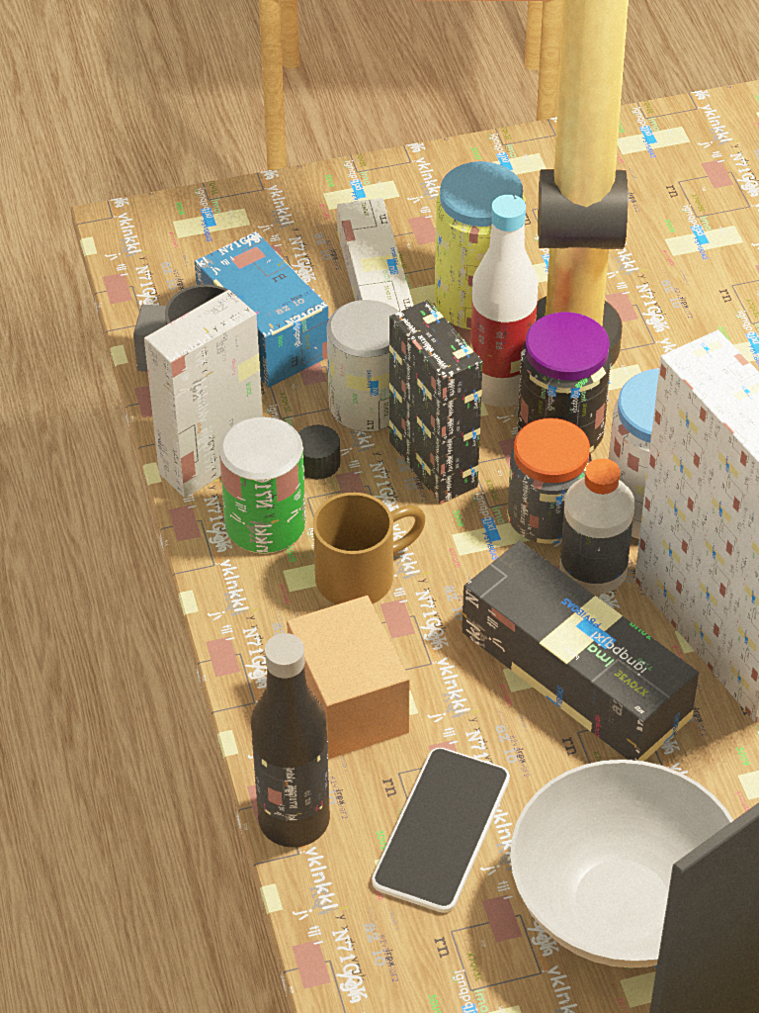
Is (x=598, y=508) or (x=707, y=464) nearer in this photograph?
(x=707, y=464)

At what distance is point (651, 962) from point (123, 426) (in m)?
1.64

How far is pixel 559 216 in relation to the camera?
224.3cm

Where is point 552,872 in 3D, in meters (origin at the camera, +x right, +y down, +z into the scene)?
(0.141, 0.297, 2.011)

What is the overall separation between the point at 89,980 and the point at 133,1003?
0.197 feet

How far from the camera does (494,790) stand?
6.790ft

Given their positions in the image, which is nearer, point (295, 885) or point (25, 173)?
point (295, 885)

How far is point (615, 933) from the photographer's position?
1.99 m

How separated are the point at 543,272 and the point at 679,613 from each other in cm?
46.5

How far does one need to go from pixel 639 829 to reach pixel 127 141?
6.549ft

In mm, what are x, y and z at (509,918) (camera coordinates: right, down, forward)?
(105, 333, 1999)

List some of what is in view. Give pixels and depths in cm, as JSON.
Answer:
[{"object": "bottle", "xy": [597, 528], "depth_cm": 214.7}]

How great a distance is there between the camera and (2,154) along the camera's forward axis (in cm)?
373.8

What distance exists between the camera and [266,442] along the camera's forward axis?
7.179 feet

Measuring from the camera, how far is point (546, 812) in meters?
2.01

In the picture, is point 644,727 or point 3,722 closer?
point 644,727

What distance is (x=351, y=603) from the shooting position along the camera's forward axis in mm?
2111

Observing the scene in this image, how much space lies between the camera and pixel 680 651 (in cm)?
217.4
